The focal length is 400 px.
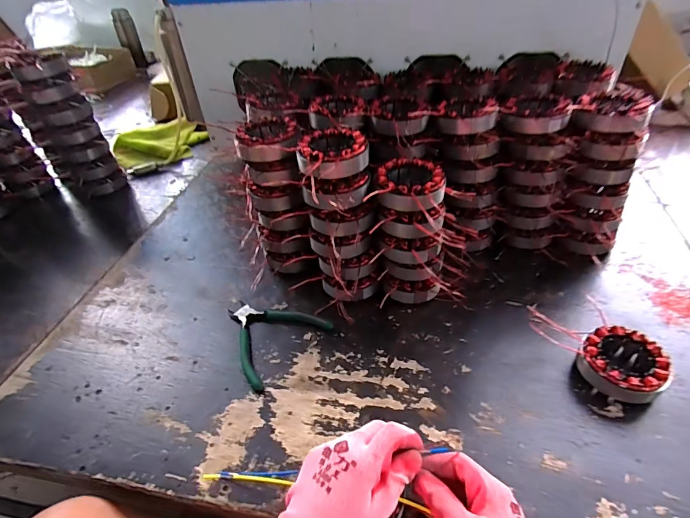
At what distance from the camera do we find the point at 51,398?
1.580 ft

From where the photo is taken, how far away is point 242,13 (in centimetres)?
68.6

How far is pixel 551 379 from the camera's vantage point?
48.0 centimetres

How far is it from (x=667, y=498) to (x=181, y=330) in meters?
0.578

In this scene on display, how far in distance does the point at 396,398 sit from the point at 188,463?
0.234 meters

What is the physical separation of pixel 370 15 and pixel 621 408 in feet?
2.200

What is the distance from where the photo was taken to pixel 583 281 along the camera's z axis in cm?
59.7

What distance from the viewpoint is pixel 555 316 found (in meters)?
0.545

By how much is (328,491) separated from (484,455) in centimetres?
18.9

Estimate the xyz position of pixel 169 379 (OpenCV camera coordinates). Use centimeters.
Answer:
(-21.9, 15.1, 50.1)

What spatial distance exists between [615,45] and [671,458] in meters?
0.590

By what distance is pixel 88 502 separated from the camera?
0.383 m

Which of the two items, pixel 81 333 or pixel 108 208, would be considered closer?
pixel 81 333

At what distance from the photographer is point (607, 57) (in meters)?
0.640

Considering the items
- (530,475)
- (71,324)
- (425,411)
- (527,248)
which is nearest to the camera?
(530,475)

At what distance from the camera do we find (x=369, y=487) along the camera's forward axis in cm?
31.0

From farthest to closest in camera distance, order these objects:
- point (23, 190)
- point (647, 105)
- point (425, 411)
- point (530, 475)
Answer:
point (23, 190) → point (647, 105) → point (425, 411) → point (530, 475)

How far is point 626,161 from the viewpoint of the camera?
53.7cm

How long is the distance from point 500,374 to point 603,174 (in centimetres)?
32.9

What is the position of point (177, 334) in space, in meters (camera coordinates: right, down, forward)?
(-0.235, 0.105, 0.560)

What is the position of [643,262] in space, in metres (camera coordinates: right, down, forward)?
(0.453, 0.006, 0.607)

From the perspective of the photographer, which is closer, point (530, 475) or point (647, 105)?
point (530, 475)

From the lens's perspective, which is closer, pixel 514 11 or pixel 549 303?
pixel 549 303
